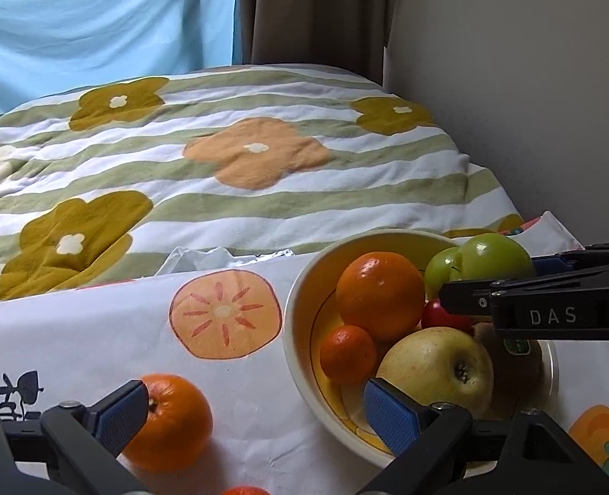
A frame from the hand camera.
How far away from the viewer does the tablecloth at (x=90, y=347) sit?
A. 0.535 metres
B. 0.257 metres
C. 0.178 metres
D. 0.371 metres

B

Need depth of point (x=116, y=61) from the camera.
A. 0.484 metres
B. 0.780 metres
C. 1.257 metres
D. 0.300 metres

C

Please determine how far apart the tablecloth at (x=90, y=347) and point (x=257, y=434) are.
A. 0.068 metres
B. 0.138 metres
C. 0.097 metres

B

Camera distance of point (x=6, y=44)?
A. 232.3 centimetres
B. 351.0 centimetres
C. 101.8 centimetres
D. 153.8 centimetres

C

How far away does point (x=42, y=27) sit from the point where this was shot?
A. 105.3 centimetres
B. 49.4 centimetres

A

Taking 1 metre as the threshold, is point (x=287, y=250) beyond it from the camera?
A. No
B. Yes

A

